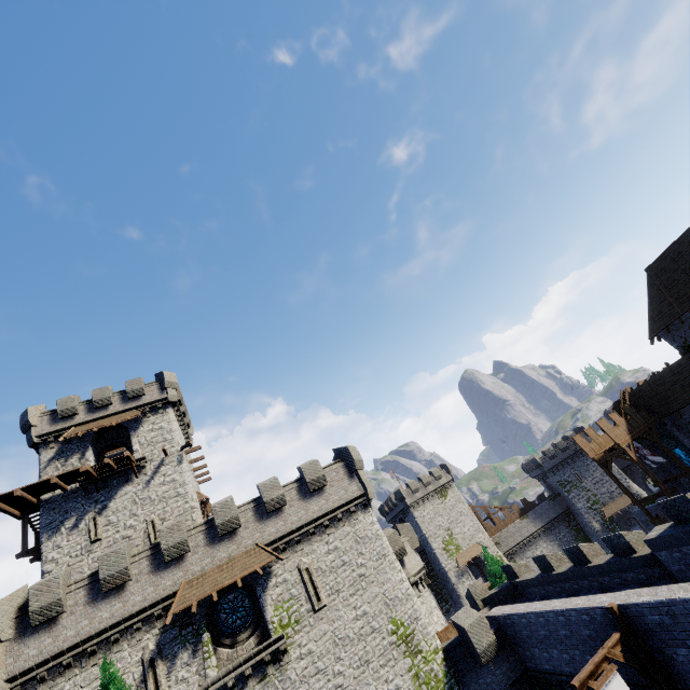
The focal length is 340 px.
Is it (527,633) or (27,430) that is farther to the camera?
(27,430)

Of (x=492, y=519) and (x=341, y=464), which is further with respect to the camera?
(x=492, y=519)

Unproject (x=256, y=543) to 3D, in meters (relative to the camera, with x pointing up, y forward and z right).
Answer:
(-12.09, 20.97, -5.41)

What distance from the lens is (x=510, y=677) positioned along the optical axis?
60.5 ft

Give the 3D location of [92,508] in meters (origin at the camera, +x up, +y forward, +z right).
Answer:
(-12.11, 25.58, -18.74)

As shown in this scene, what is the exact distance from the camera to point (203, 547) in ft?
67.0

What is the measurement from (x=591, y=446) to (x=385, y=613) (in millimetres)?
24527

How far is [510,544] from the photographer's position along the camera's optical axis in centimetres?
5659

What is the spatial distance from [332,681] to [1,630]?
16.4m

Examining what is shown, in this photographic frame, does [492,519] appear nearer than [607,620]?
No

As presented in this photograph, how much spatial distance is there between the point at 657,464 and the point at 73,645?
153 ft

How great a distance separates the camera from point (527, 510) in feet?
196

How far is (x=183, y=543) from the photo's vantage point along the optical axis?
19984 mm

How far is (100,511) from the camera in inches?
1006

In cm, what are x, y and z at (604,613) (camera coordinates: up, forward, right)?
(-1063, 1363, 1025)

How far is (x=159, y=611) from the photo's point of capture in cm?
1836

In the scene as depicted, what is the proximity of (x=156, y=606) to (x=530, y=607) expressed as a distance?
64.6ft

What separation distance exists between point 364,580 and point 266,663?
6546 mm

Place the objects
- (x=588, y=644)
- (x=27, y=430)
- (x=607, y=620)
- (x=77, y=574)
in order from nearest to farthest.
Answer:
(x=607, y=620)
(x=588, y=644)
(x=77, y=574)
(x=27, y=430)

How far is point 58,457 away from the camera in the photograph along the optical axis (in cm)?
2731

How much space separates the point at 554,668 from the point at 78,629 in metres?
23.7

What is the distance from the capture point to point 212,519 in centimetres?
2147

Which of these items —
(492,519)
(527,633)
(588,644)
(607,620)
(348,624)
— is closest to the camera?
(607,620)
